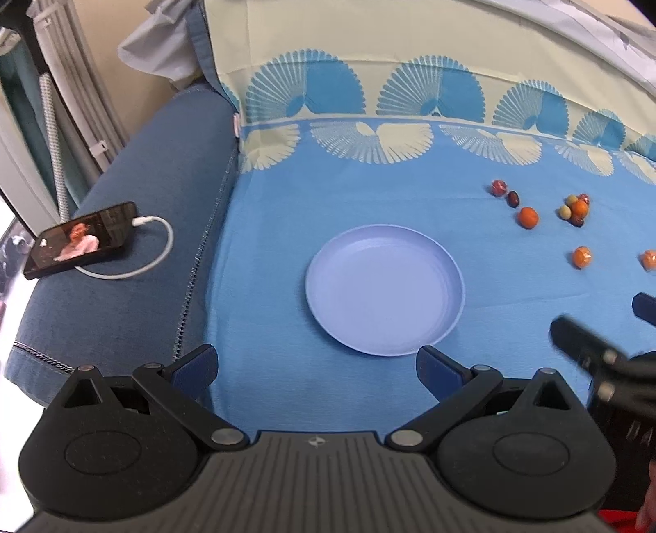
Estimate the lavender plate at (x=386, y=324)'s real width, not how big it looks in the image.
8.0in

Check which of the lavender plate at (x=386, y=324) and the phone at (x=83, y=239) is farther from the camera.
the lavender plate

what is distance between the phone at (x=83, y=239) and the lavender plate at (x=386, y=324)
14.6in

